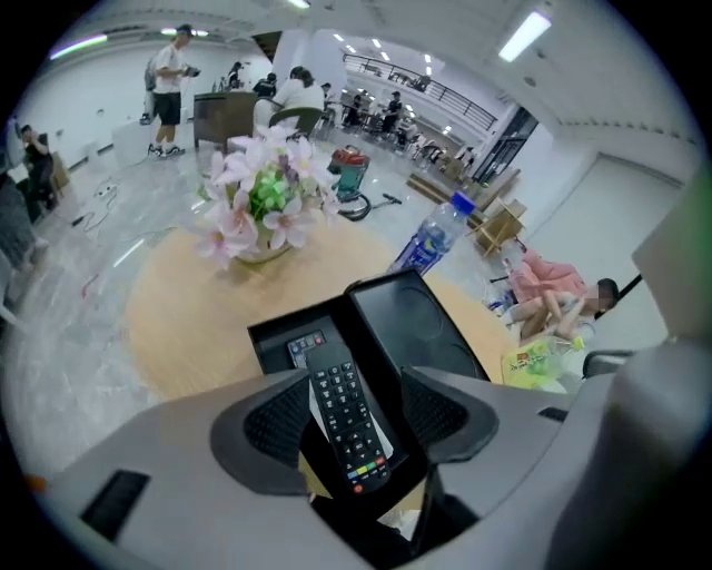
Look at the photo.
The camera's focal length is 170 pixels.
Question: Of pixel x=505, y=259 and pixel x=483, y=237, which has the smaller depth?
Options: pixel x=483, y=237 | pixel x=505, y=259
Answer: pixel x=505, y=259

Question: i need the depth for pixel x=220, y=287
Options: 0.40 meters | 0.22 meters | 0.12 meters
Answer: 0.22 meters

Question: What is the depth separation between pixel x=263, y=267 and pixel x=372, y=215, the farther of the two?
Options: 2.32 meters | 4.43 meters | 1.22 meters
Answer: 1.22 meters

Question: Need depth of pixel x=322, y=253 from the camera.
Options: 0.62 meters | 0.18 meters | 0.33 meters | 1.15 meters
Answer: 0.33 meters

